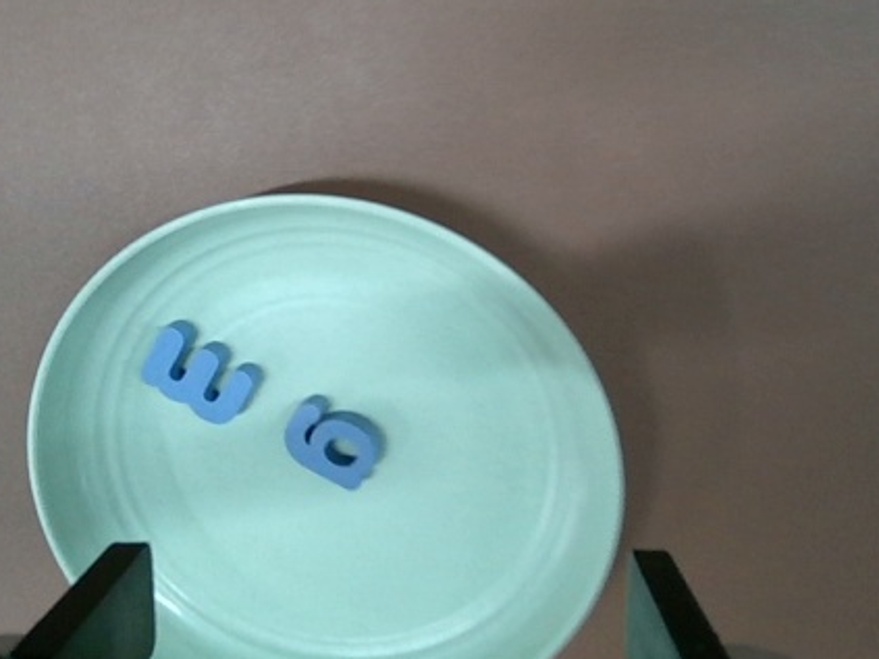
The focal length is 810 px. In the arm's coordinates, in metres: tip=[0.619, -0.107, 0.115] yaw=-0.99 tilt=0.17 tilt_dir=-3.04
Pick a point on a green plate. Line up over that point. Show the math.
Green plate: pixel (383, 608)
Where the gripper would land: (439, 385)
Gap right in the picture: about -0.023 m
Gap up in the picture: about -0.090 m
Picture right, in the arm's axes = (cos(yaw), sin(yaw)) = (cos(-0.99), sin(-0.99)) = (0.549, -0.836)
Picture up, in the arm's axes = (-sin(yaw), cos(yaw)) = (0.836, 0.549)
Move = gap right * picture right + gap up * picture up = -0.023 * (0.549, -0.836) + (-0.090) * (0.836, 0.549) = (-0.088, -0.030) m
Target = tip + move = (0.619, -0.107) + (-0.088, -0.030) = (0.531, -0.137) m
Length of the move = sqrt((-0.088)^2 + (-0.030)^2) = 0.093 m
Already lined up (within 0.02 m)? 0.093 >= 0.02, so no
